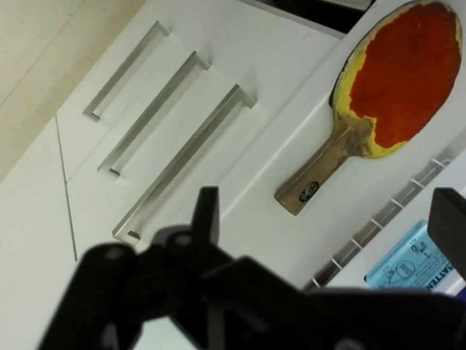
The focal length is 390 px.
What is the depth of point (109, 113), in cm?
77.7
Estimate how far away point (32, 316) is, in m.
0.576
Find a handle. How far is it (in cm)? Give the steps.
Pixel: (297, 190)
Edge pixels: (284, 208), (350, 128)
Size in the image = √((350 - 284)² + (208 - 128)²) = 104 px
Actual size ≈ 10.2 cm
Distance = focal length · actual size / size in the image = 390 · 10.2 / 104 = 38.2 cm
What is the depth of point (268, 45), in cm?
52.7
